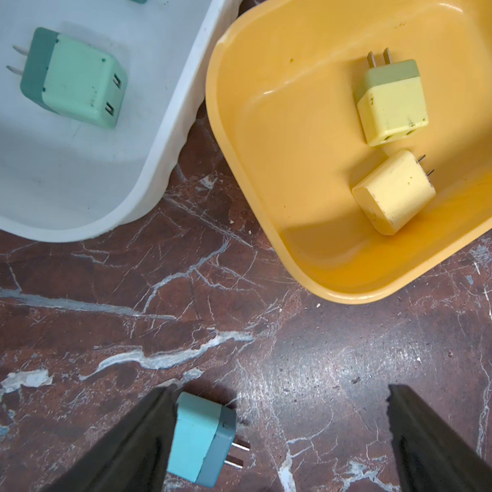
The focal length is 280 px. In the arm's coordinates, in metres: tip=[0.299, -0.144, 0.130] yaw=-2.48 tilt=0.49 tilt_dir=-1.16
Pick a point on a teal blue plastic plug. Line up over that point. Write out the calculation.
Teal blue plastic plug: at (203, 439)
Where the gripper would land: (259, 315)
Offset right in the picture: about -0.039 m
Offset up in the picture: about -0.071 m
Picture right, in the arm's axes = (cos(yaw), sin(yaw)) = (cos(-2.48), sin(-2.48)) = (-0.789, -0.614)
Picture up, in the arm's axes = (-sin(yaw), cos(yaw)) = (0.614, -0.789)
Move = offset right * picture right + offset up * picture up = -0.039 * (-0.789, -0.614) + (-0.071) * (0.614, -0.789) = (-0.013, 0.080) m
New position = tip + move = (0.299, -0.144) + (-0.013, 0.080) = (0.286, -0.064) m
Distance to move = sqrt((-0.013)^2 + 0.080^2) = 0.081 m
Already lined up (within 0.02 m)? 0.081 >= 0.02, so no
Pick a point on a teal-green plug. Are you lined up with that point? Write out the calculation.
Teal-green plug: at (75, 79)
Where the gripper would land: (259, 315)
Offset right in the picture: about -0.114 m
Offset up in the picture: about 0.145 m
Picture right, in the arm's axes = (cos(yaw), sin(yaw)) = (cos(-2.48), sin(-2.48)) = (-0.789, -0.614)
Picture up, in the arm's axes = (-sin(yaw), cos(yaw)) = (0.614, -0.789)
Move = offset right * picture right + offset up * picture up = -0.114 * (-0.789, -0.614) + 0.145 * (0.614, -0.789) = (0.179, -0.044) m
New position = tip + move = (0.299, -0.144) + (0.179, -0.044) = (0.478, -0.188) m
Distance to move = sqrt(0.179^2 + (-0.044)^2) = 0.184 m
Lined up (within 0.02 m)? 0.184 >= 0.02, so no
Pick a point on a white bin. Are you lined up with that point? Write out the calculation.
White bin: at (42, 175)
Where the gripper would land: (259, 315)
Offset right in the picture: about -0.150 m
Offset up in the picture: about 0.097 m
Picture right, in the arm's axes = (cos(yaw), sin(yaw)) = (cos(-2.48), sin(-2.48)) = (-0.789, -0.614)
Picture up, in the arm's axes = (-sin(yaw), cos(yaw)) = (0.614, -0.789)
Move = offset right * picture right + offset up * picture up = -0.150 * (-0.789, -0.614) + 0.097 * (0.614, -0.789) = (0.178, 0.016) m
New position = tip + move = (0.299, -0.144) + (0.178, 0.016) = (0.477, -0.128) m
Distance to move = sqrt(0.178^2 + 0.016^2) = 0.179 m
Lined up (within 0.02 m)? 0.179 >= 0.02, so no
